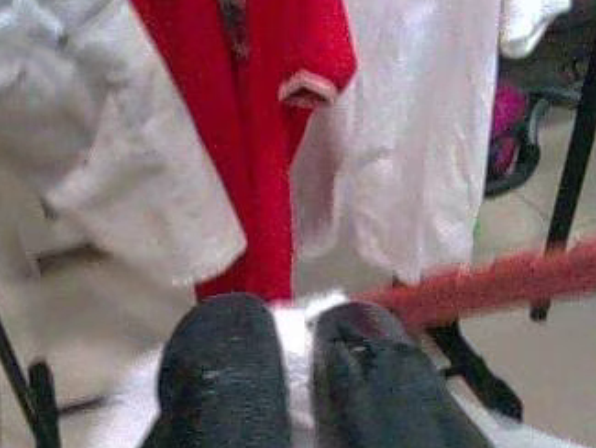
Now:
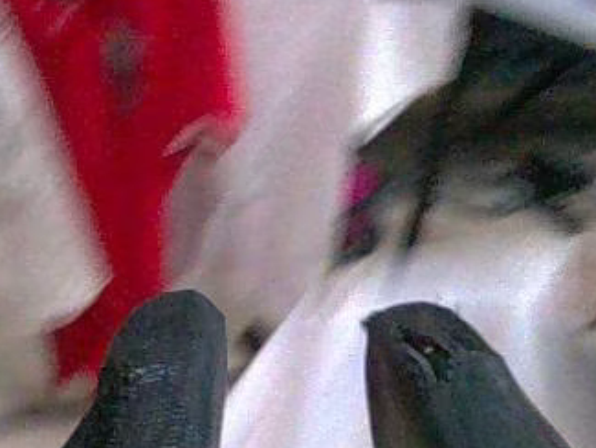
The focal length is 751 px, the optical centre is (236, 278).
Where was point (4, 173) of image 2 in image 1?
[138, 136]
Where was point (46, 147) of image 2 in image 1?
[175, 104]
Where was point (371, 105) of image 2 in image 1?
[519, 18]
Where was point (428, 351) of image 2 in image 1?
on the gripper
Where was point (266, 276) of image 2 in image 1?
[416, 214]
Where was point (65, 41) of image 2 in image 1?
out of view
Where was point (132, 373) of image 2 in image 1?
on the gripper
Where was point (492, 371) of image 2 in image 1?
on the gripper
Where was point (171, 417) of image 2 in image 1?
on the gripper
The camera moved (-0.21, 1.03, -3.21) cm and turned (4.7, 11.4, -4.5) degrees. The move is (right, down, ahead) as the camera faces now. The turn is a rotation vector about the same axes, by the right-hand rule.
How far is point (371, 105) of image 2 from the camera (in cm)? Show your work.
Same point in image 1: (519, 18)
Lens distortion: small
Corrected for the turn = (519, 18) rotated by (-4.7, -11.4, 4.5) degrees = (369, 113)
Shift in y = 113 - 105 = 8 px, too small to triangulate
Depth ≈ 85.9 cm
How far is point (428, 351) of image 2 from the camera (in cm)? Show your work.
Same point in image 1: it moves with the camera, so can't triangulate
Depth ≈ 7.8 cm
